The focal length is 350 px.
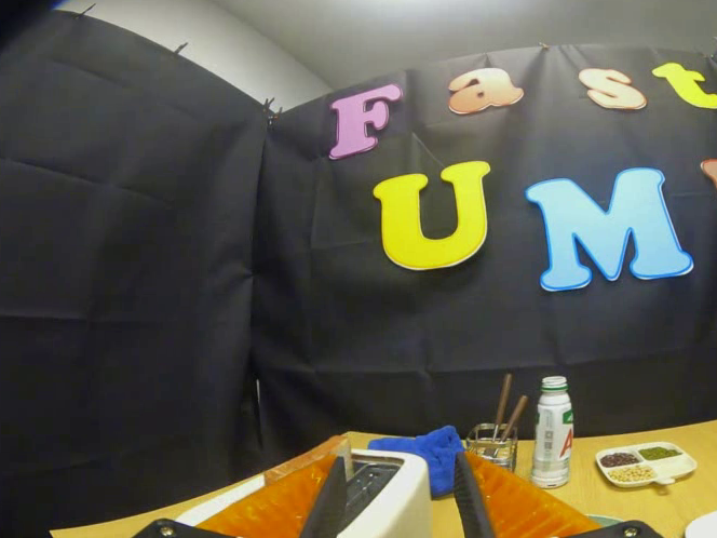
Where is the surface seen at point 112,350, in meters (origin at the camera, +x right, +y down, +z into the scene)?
(-0.629, 0.198, 0.709)

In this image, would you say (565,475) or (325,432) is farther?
(325,432)

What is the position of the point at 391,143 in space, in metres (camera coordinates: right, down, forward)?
(0.083, -0.425, 0.974)

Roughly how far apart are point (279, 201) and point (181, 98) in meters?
0.578

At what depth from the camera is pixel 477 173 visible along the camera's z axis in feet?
2.657

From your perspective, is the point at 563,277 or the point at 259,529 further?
the point at 563,277

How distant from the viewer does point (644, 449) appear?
1.226 ft

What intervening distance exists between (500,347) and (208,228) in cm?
89.9

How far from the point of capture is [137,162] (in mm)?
829

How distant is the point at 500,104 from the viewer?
2.712 feet

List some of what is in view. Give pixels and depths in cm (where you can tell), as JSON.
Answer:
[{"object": "divided white dish", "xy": [647, 465], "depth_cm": 31.8}, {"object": "clear glass cup", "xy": [492, 445]}, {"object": "green cap", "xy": [554, 385], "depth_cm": 40.5}, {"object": "blue cloth", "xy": [425, 451]}]

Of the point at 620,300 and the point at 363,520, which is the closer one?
the point at 363,520

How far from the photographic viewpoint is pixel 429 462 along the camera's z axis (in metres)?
0.436

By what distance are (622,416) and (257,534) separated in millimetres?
754

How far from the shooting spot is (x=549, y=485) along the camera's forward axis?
0.361 m

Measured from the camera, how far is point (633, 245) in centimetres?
57.5

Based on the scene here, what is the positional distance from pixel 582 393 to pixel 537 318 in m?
0.210

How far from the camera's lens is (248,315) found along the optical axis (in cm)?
108.0
